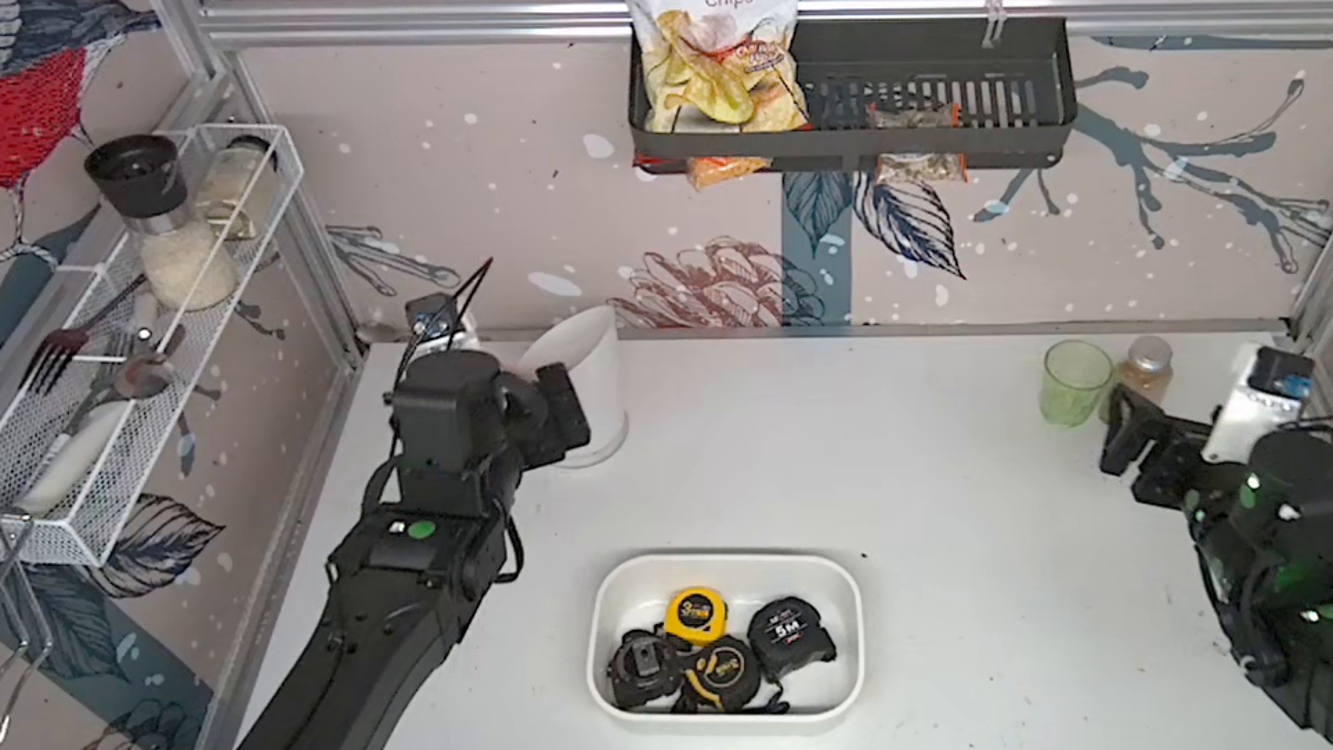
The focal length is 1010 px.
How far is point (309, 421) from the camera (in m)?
1.202
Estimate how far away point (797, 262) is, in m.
1.228
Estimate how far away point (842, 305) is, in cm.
125.7
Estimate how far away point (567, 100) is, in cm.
103.2
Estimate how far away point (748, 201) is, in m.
1.166
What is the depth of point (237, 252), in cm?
83.8
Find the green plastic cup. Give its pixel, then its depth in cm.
(1076, 372), 114.0 cm
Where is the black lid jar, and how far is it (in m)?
(187, 262), 0.793 m
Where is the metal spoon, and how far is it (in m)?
(144, 374), 0.721 m
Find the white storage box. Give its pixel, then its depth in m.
(629, 592), 0.955 m
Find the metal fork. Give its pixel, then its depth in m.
(46, 367), 0.711 m
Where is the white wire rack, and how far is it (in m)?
(50, 454), 0.705 m
